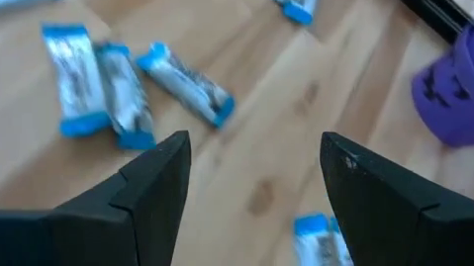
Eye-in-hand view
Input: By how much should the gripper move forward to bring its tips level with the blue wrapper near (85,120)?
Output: 11.1 centimetres
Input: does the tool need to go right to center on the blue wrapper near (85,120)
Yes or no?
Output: no
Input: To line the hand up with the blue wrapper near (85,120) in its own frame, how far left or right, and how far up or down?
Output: left: 11.4 centimetres, down: 4.1 centimetres
